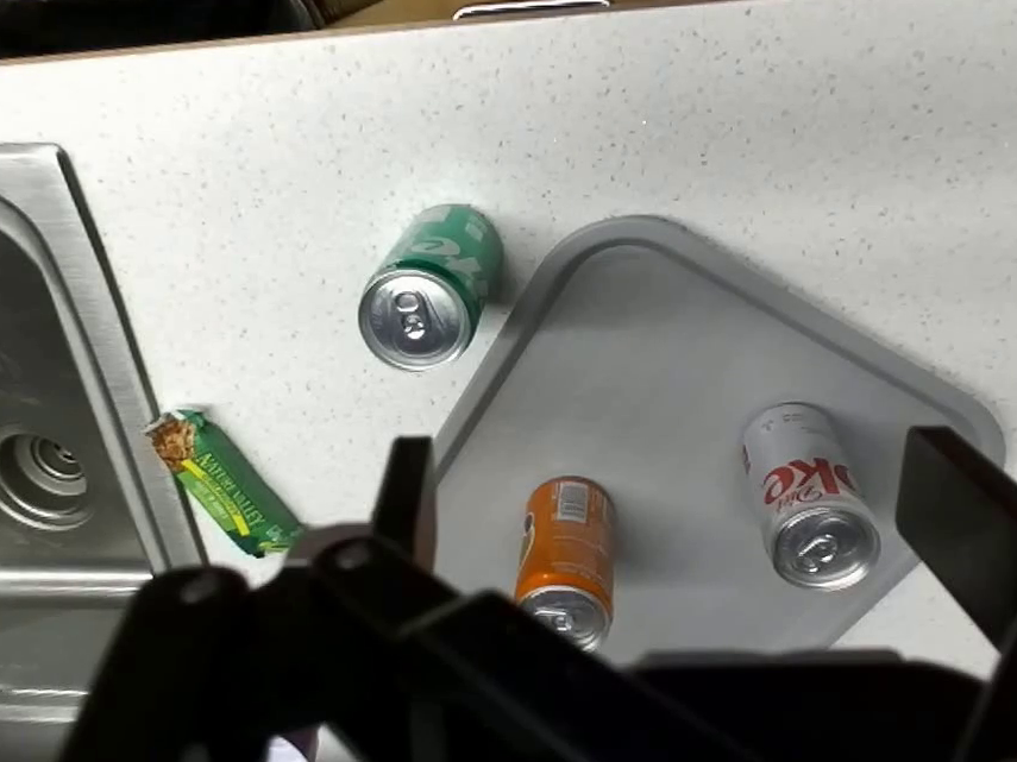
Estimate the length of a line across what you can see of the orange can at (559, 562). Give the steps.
Real size ~ 5.6 cm
Edges: (519, 561), (612, 564)
Size in pixels = sqrt((612 - 519)**2 + (564 - 561)**2) = 93 px
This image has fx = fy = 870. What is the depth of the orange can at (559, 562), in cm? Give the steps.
Depth = focal length * real size / size in pixels = 870 * 5.6 / 93 = 52.4 cm
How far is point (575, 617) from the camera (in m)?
0.487
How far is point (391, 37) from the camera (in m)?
0.453
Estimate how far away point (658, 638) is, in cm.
62.8
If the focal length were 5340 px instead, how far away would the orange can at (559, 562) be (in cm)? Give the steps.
Depth = focal length * real size / size in pixels = 5340 * 5.6 / 93 = 321.5 cm
